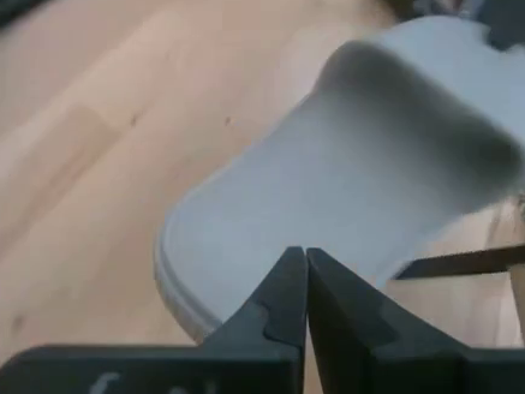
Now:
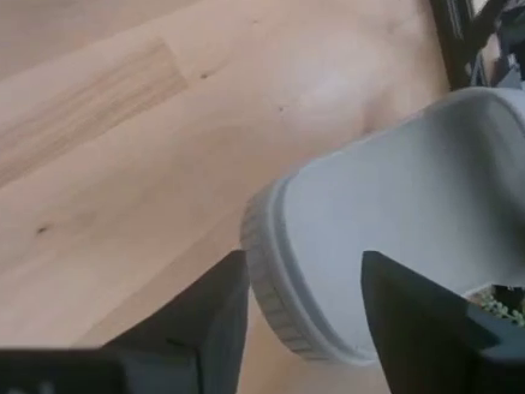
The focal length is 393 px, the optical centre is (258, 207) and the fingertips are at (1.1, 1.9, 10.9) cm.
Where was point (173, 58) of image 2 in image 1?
[97, 115]
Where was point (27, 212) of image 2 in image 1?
out of view
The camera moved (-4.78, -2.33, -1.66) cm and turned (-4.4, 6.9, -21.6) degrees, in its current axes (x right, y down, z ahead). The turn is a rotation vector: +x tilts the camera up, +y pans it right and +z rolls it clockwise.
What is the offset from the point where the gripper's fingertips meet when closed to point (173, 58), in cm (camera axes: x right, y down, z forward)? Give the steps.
In image 1: (97, 115)
Lens distortion: small
With the camera's turn undone = (97, 115) rotated by (4.4, -6.9, 21.6) degrees = (90, 10)
Parallax in x = 90 − 173 = -83 px
Pixels from centre = 90 − 258 = -168 px
Depth = (focal length × move right − pixels from centre × move ahead) / parallax = (393 × (-4.78) − (-168) × (-1.66)) / (-83) = (-1878.54 − 278.88) / (-83) = -2157.42 / (-83) = 26.0 cm
Right of the camera = (x − centre x) × depth / focal length = (173 − 258) × 26.0 / 393 = -5.6 cm
Down from the camera = (y − centre y) × depth / focal length = (58 − 207) × 26.0 / 393 = -9.9 cm
From the fingertips = (right, down, depth) − fingertips = (-5.6, -9.9, 26.0) − (1.1, 1.9, 10.9) = (-6.7, -11.8, 15.1) cm
Between the fingers? no
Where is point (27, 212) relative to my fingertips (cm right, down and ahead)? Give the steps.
In image 1: out of view, so can't triangulate
Estimated depth ≈ 20.9 cm
Right of the camera = (x − centre x) × depth / focal length = (27 − 258) × 20.9 / 393 = -12.3 cm
Down from the camera = (y − centre y) × depth / focal length = (212 − 207) × 20.9 / 393 = 0.3 cm
From the fingertips = (right, down, depth) − fingertips = (-12.3, 0.3, 20.9) − (1.1, 1.9, 10.9) = (-13.4, -1.6, 10.0) cm
Between the fingers? no
